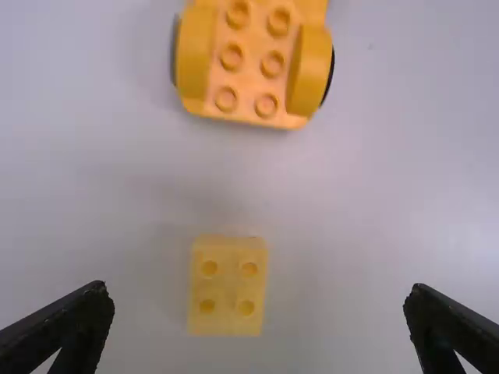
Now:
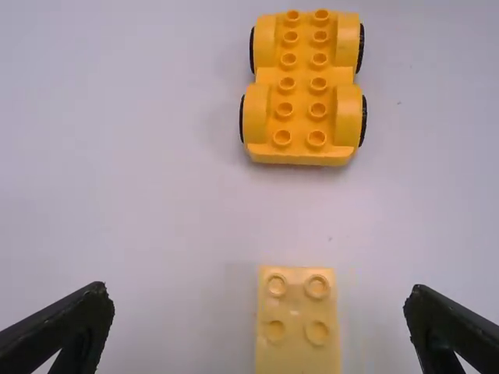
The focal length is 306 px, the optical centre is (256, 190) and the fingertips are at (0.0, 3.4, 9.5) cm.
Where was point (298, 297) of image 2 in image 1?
[230, 276]
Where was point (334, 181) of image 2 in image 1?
[282, 142]
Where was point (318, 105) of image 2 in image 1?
[275, 54]
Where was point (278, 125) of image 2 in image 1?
[223, 77]
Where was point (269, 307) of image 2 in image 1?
[203, 286]
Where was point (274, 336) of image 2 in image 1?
[207, 311]
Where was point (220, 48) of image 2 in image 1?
out of view
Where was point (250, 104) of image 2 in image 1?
[189, 43]
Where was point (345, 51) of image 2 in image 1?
out of view
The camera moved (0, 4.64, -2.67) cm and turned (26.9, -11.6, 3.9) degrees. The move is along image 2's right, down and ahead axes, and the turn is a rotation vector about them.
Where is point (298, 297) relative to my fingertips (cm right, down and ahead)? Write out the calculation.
In image 1: (230, 276)
Lens distortion: small
Corrected for the turn = (230, 276) rotated by (-26.9, 11.6, -3.9) degrees = (309, 473)
Parallax in y = 473 − 297 = 176 px
Pixels from centre = 473 − 190 = 283 px
Depth = (focal length × move down − pixels from centre × move ahead) ÷ parallax = (306 × 4.64 − 283 × (-2.67)) ÷ 176 = (1419.84 − (-755.61)) ÷ 176 = 2175.45 ÷ 176 = 12.4 cm
Right of the camera = (x − centre x) × depth ÷ focal length = (298 − 256) × 12.4 ÷ 306 = 1.7 cm
Down from the camera = (y − centre y) × depth ÷ focal length = (297 − 190) × 12.4 ÷ 306 = 4.3 cm
Offset = (right, down, depth) − fingertips = (1.7, 4.3, 12.4) − (0.0, 3.4, 9.5) = (1.7, 0.9, 2.9) cm
Between the fingers? no
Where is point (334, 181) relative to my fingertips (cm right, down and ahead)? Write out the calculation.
In image 1: (282, 142)
Lens distortion: small
Corrected for the turn = (282, 142) rotated by (-26.9, 11.6, -3.9) degrees = (351, 287)
Parallax in y = 287 − 181 = 106 px
Pixels from centre = 287 − 190 = 97 px
Depth = (focal length × move down − pixels from centre × move ahead) ÷ parallax = (306 × 4.64 − 97 × (-2.67)) ÷ 106 = (1419.84 − (-258.99)) ÷ 106 = 1678.83 ÷ 106 = 15.8 cm
Right of the camera = (x − centre x) × depth ÷ focal length = (334 − 256) × 15.8 ÷ 306 = 4.0 cm
Down from the camera = (y − centre y) × depth ÷ focal length = (181 − 190) × 15.8 ÷ 306 = -0.5 cm
Offset = (right, down, depth) − fingertips = (4.0, -0.5, 15.8) − (0.0, 3.4, 9.5) = (4.0, -3.9, 6.3) cm
Between the fingers? no
